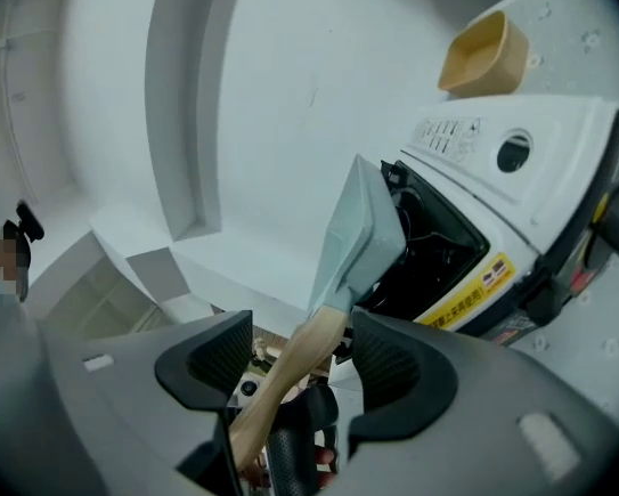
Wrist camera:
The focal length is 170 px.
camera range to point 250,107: 35.7 cm
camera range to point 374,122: 31.9 cm
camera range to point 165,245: 58.5 cm
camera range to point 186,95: 33.6 cm
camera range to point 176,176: 48.7 cm
